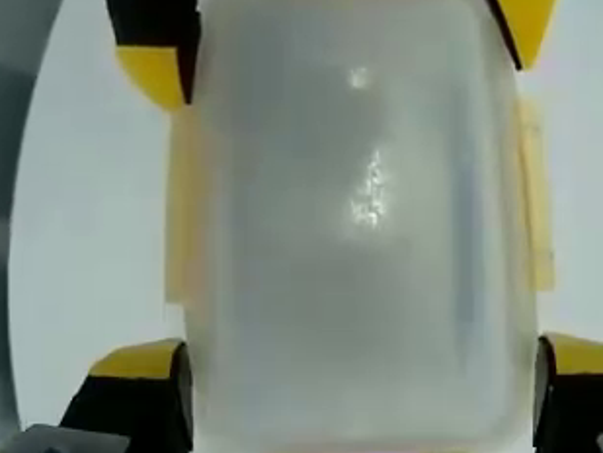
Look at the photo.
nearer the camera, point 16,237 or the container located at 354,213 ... the container located at 354,213
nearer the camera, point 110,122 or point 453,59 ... point 453,59
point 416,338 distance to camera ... 16 centimetres
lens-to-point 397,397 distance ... 15 centimetres
